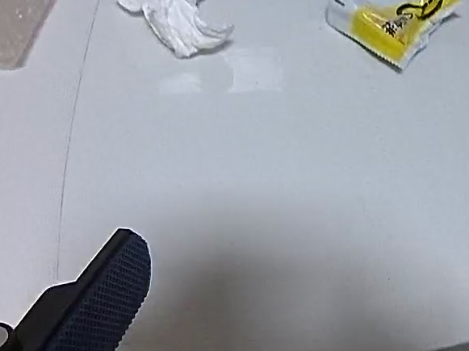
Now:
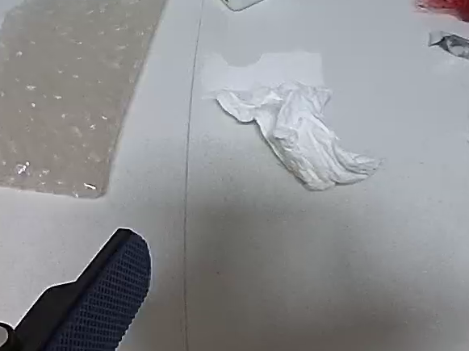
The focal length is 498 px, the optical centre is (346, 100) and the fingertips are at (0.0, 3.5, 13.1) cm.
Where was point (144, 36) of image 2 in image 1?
out of view
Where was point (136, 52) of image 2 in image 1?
out of view
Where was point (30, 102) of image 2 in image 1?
out of view
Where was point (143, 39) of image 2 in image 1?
out of view
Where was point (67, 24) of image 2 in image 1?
out of view
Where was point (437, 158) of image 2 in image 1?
[291, 39]
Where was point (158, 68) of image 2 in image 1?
out of view
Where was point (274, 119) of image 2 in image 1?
[154, 5]
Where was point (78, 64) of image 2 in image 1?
out of view
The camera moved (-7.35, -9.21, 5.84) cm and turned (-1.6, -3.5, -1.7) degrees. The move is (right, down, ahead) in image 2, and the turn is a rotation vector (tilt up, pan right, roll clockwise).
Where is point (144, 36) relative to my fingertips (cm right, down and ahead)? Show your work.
In image 1: out of view, so can't triangulate
Depth by eye ~ 32.0 cm
Right of the camera ~ -13.8 cm
Down from the camera ~ -4.4 cm
From the fingertips = (right, down, depth) - fingertips = (-13.8, -4.4, 32.0) - (0.0, 3.5, 13.1) = (-13.8, -7.9, 18.9) cm
If I closed now, would that point be between the fingertips? no
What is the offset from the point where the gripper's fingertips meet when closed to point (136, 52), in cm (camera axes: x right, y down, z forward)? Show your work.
In image 1: out of view, so can't triangulate
Depth by eye ~ 31.1 cm
Right of the camera ~ -14.1 cm
Down from the camera ~ -3.2 cm
From the fingertips = (right, down, depth) - fingertips = (-14.1, -3.2, 31.1) - (0.0, 3.5, 13.1) = (-14.1, -6.7, 18.0) cm
If I closed now, would that point be between the fingertips? no
